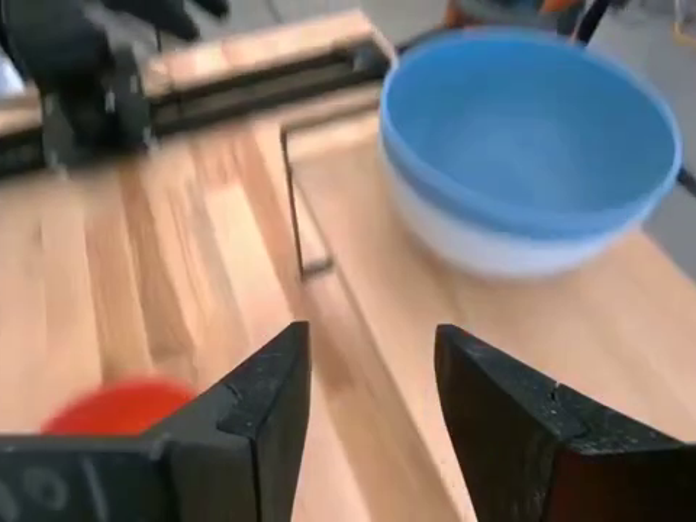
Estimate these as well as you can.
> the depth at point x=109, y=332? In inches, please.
17.0in.
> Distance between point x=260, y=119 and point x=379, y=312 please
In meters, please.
0.410m.
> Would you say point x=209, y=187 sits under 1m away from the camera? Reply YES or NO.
YES.
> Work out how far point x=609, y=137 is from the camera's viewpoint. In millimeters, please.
277mm.
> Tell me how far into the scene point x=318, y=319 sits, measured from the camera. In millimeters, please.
448mm.
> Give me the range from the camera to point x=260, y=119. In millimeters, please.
608mm.
